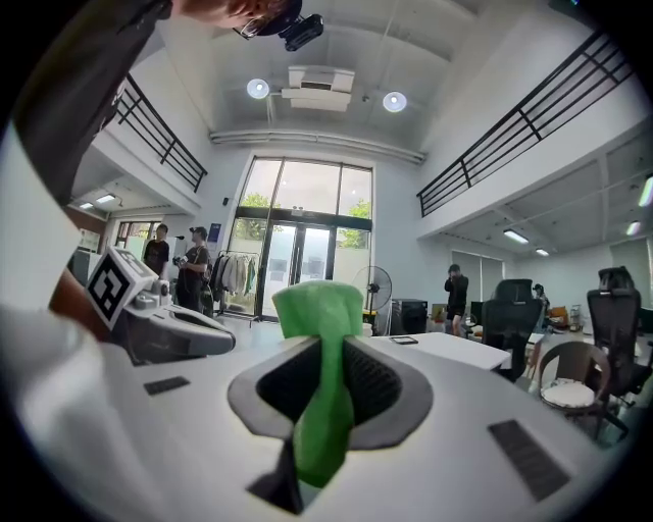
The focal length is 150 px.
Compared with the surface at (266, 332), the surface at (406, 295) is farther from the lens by 82 centimeters.
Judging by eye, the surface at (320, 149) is 375 centimeters from the camera.
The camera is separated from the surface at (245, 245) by 344 centimeters.
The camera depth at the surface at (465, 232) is 338 centimeters.
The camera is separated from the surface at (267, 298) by 335 centimeters.
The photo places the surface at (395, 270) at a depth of 350 centimeters.
